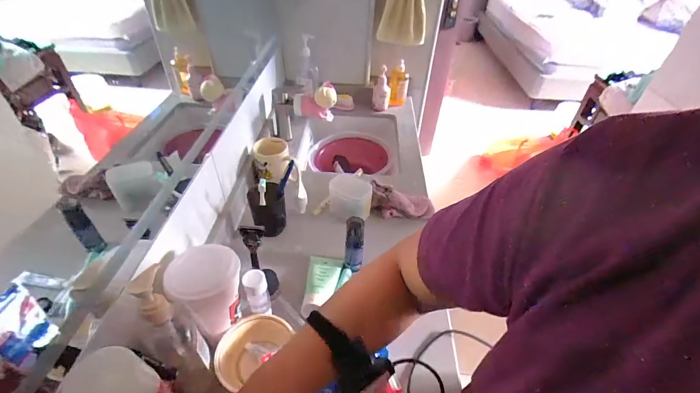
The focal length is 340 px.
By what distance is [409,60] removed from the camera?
1191 millimetres

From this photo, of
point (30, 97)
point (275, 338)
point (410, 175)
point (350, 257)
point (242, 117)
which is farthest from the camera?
point (30, 97)

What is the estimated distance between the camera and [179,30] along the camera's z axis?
3.623 ft

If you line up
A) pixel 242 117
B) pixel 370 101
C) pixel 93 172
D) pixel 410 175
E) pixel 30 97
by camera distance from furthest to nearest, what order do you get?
1. pixel 30 97
2. pixel 410 175
3. pixel 370 101
4. pixel 242 117
5. pixel 93 172

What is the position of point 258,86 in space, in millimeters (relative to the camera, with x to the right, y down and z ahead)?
(-254, -306, 952)

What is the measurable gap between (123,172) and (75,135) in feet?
6.327

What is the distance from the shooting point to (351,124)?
3.803 ft

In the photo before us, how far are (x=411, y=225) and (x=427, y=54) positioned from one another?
74.8 centimetres

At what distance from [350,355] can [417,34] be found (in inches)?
48.67

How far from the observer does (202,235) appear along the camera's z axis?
602mm

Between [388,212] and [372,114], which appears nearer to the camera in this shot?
[388,212]

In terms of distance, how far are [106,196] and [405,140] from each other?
3.073ft

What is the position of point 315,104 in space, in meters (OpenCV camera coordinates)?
(-0.091, -0.243, 0.901)

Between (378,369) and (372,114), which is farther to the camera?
(372,114)

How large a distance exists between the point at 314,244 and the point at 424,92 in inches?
33.63

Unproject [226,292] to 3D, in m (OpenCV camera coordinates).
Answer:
(-0.171, 0.133, 0.473)

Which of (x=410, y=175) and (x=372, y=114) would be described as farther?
(x=410, y=175)

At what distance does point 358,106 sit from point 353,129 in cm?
8.7

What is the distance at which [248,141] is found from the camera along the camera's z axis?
0.936m

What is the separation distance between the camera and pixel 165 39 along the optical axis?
3.761 feet

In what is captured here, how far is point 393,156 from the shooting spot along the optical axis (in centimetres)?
122.2

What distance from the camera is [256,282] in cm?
50.6

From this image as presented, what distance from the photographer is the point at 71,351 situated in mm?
344
